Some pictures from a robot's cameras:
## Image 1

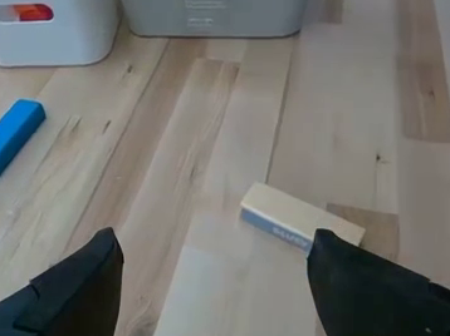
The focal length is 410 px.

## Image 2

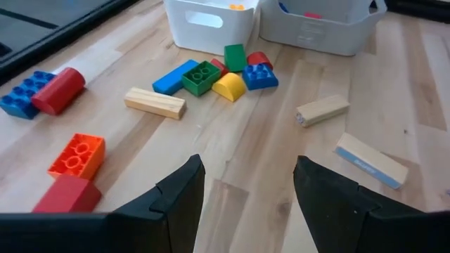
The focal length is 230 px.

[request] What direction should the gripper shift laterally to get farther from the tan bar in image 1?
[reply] left
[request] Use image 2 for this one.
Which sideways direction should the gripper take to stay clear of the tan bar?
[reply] right
